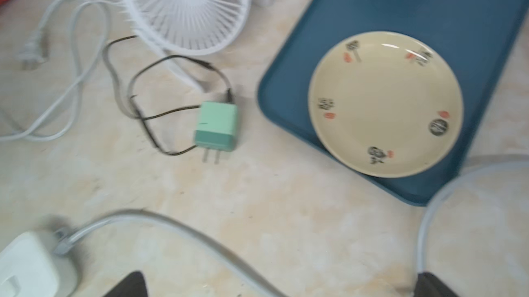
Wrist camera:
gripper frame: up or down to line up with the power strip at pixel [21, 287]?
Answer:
down
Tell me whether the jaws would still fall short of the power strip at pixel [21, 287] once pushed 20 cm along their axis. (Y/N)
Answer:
N
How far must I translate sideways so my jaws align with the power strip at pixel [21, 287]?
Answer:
24.5 cm left
